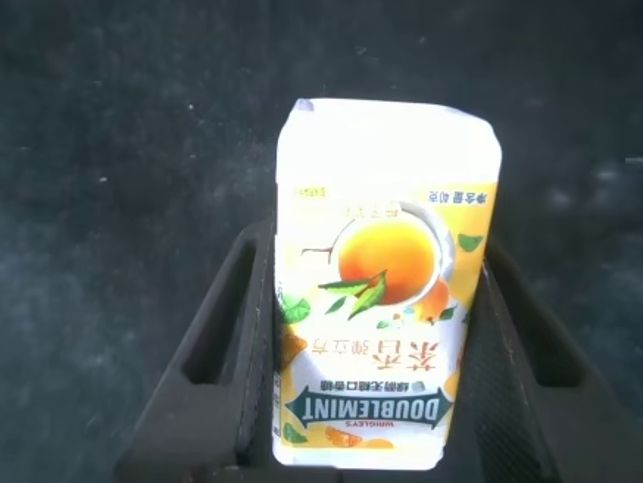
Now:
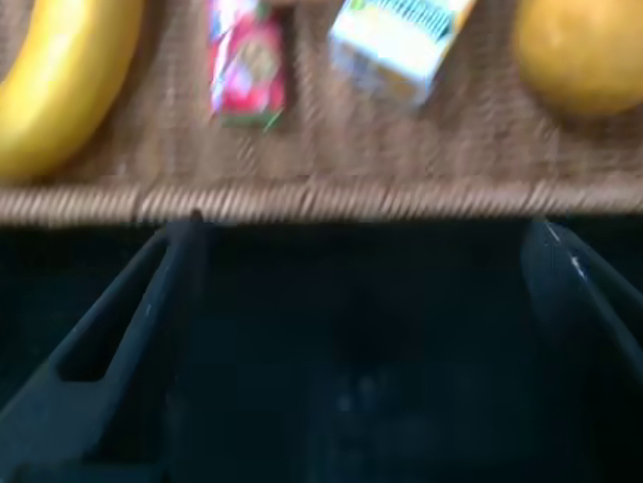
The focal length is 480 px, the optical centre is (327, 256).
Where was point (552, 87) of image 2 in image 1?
out of view
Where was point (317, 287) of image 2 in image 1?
out of view
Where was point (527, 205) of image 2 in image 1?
out of view
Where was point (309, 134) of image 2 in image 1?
out of view
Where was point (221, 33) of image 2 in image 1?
out of view
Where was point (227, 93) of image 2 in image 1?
out of view
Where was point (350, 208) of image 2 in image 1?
out of view
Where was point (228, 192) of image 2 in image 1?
out of view
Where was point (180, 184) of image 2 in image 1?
out of view
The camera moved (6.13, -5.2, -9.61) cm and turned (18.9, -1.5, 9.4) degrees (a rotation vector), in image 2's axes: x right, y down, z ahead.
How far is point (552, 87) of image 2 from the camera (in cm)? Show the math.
Same point in image 1: out of view, so can't triangulate
Estimated depth ≈ 18.1 cm
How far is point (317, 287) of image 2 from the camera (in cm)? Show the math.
Same point in image 1: out of view, so can't triangulate
Estimated depth ≈ 22.4 cm
